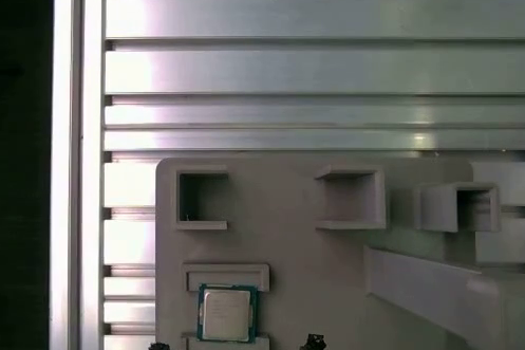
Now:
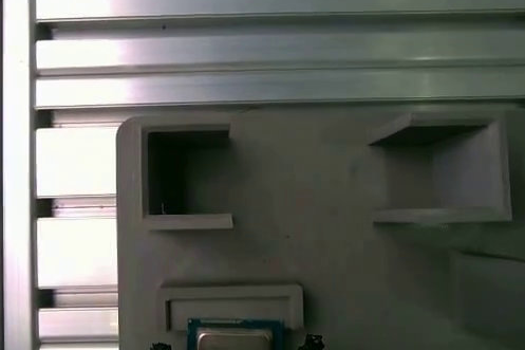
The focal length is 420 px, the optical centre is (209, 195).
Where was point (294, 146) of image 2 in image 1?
[267, 178]
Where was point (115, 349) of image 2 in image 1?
[153, 304]
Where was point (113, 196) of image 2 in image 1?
[152, 207]
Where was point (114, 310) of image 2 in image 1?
[153, 279]
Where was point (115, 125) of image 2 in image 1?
[154, 161]
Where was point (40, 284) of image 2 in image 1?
[105, 262]
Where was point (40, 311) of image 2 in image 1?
[105, 279]
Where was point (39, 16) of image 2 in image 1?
[107, 90]
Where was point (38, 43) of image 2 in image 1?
[106, 108]
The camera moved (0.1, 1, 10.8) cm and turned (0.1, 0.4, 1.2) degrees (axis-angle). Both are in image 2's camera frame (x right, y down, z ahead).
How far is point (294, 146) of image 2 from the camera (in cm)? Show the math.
Same point in image 1: (267, 178)
Lens distortion: small
Corrected for the turn = (267, 178) rotated by (-0.1, -0.4, -1.2) degrees = (264, 178)
Disparity in y = 178 − 146 = 32 px
Pixels from centre = 178 − 195 = -17 px
Depth = (focal length × move down − pixels from centre × move ahead) ÷ disparity = (420 × 1 − (-17) × 10.8) ÷ 32 = (420 − (-183.6)) ÷ 32 = 603.6 ÷ 32 = 18.9 cm
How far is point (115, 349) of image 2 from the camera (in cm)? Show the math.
Same point in image 1: (153, 304)
Lens distortion: small
Corrected for the turn = (153, 304) rotated by (-0.1, -0.4, -1.2) degrees = (152, 306)
Disparity in y = 306 − 349 = -43 px
Pixels from centre = 306 − 195 = 111 px
Depth = (focal length × move down − pixels from centre × move ahead) ÷ disparity = (420 × 1 − 111 × 10.8) ÷ (-43) = (420 − 1198.8) ÷ (-43) = -778.8 ÷ (-43) = 18.1 cm
